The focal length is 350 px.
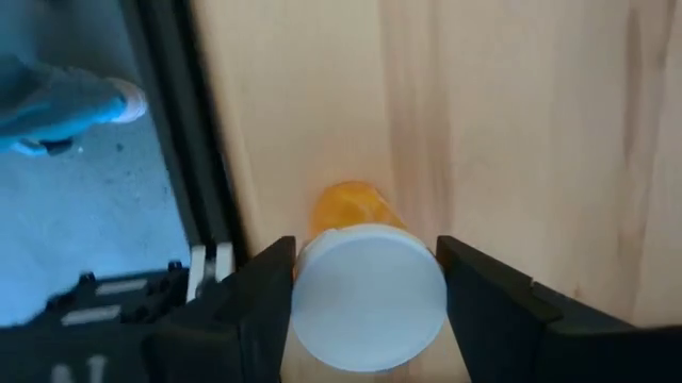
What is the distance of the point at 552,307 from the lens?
61mm

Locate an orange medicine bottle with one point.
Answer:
[346,207]

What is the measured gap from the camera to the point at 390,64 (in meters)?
0.14

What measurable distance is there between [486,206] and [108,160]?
105.3cm

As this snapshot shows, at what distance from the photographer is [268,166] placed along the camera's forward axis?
0.15m

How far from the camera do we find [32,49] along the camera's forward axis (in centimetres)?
85.2

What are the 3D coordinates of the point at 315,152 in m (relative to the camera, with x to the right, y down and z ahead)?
(-0.010, -0.016, 0.150)

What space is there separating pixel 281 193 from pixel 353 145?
0.125 feet

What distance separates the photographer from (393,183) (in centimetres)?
15.4

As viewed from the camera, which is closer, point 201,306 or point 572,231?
point 201,306

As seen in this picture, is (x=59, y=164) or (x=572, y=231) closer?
(x=572, y=231)

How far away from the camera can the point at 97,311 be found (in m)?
0.28

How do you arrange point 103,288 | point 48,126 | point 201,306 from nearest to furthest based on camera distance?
point 201,306, point 103,288, point 48,126

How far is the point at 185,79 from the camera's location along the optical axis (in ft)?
0.45

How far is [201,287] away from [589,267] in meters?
0.18

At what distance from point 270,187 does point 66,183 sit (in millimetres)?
1087

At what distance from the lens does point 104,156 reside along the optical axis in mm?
936

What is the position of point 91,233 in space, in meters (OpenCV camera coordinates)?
(-0.728, 0.128, 1.001)
